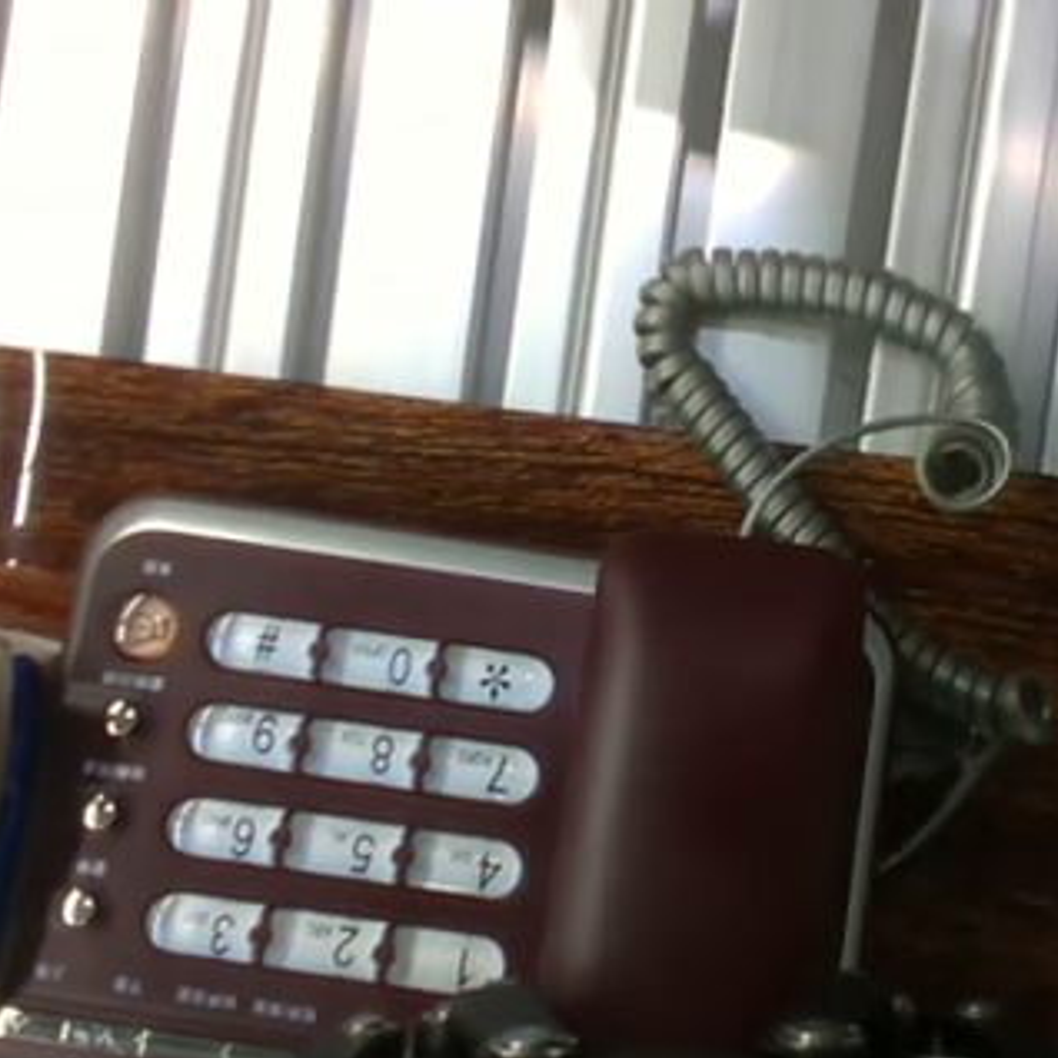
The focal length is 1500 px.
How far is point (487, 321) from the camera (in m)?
0.330
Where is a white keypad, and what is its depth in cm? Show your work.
Location: (257, 643)
Edge pixels: (207, 636), (309, 651)
Size in pixels = sqrt((309 - 207)**2 + (651 - 636)**2) = 103 px
Real size ~ 2.1 cm
Distance = focal length * real size / size in pixels = 1500 * 2.1 / 103 = 30.6 cm
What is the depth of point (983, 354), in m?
0.320
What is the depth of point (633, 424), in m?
0.330
